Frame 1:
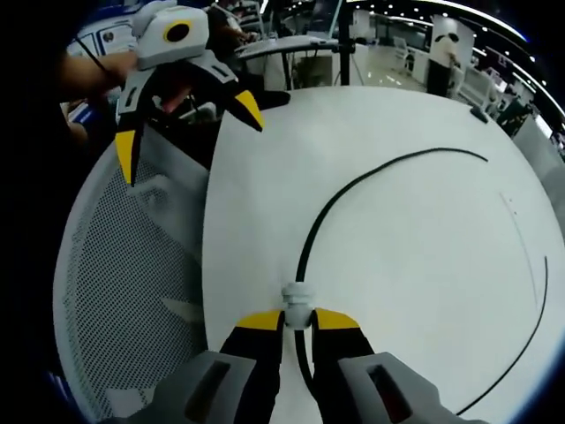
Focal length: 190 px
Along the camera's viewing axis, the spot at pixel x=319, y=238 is 21.4 cm out.
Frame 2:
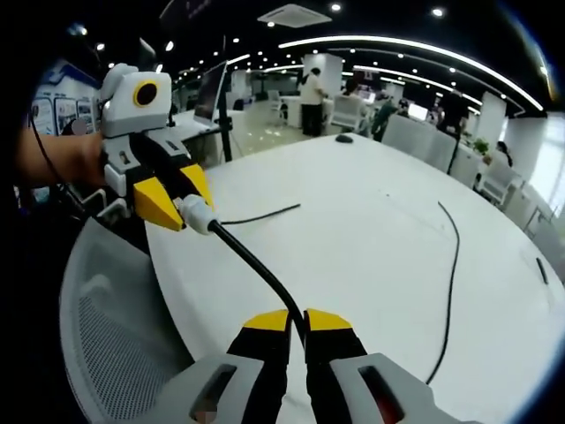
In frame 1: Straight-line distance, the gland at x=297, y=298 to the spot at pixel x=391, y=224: 16.0 cm.
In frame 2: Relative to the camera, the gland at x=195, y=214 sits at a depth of 10.9 cm.
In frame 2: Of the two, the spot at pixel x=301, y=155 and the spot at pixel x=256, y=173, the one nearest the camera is the spot at pixel x=256, y=173.
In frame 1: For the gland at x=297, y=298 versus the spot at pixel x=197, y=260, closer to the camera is the gland at x=297, y=298.
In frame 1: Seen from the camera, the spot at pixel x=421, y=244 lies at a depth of 19.1 cm.
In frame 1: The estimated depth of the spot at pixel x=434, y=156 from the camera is 26.4 cm.
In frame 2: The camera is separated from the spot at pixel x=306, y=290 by 28.2 cm.
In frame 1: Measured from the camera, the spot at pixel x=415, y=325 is 14.5 cm away.
